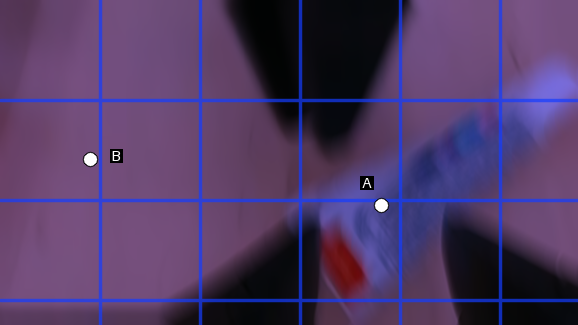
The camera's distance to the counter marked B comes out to 171 millimeters.
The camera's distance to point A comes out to 129 millimeters.
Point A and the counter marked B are 110 millimeters apart.
